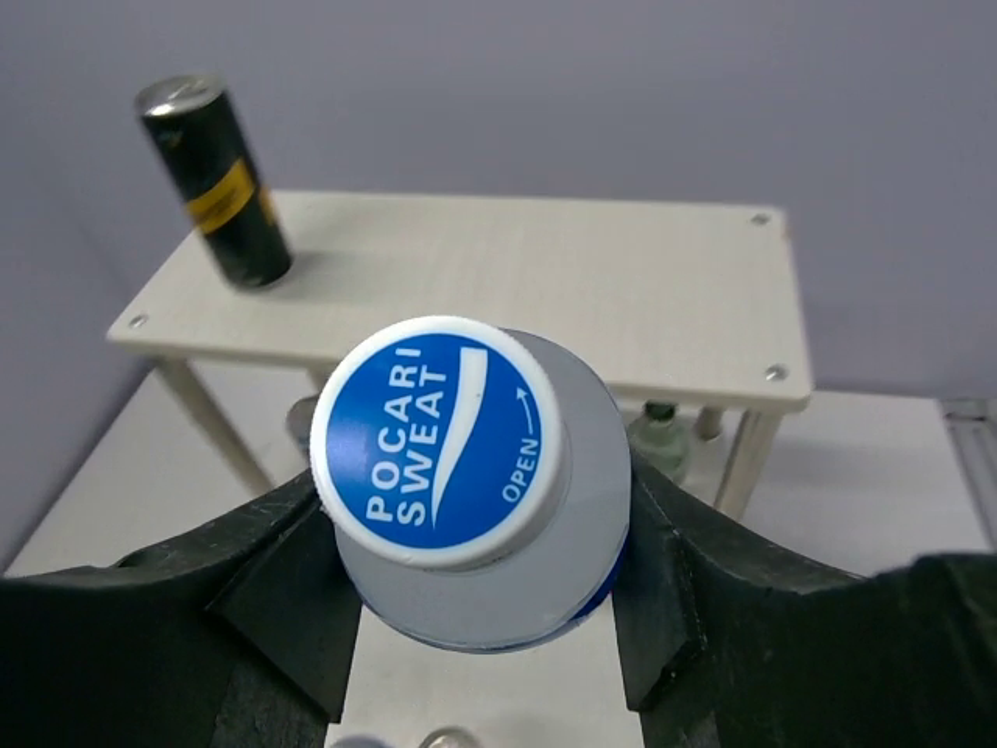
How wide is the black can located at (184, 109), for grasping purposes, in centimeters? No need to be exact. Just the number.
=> 5
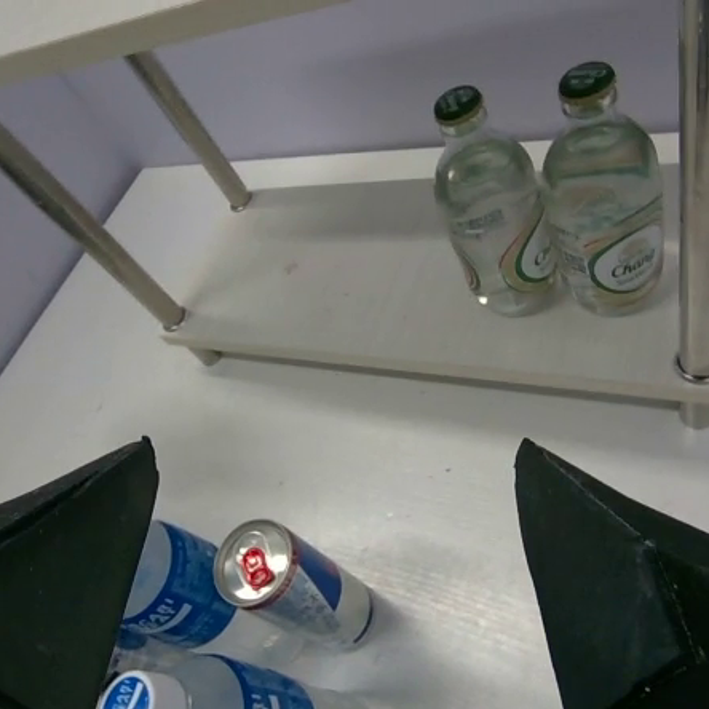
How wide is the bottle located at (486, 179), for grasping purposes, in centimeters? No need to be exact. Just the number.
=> 6
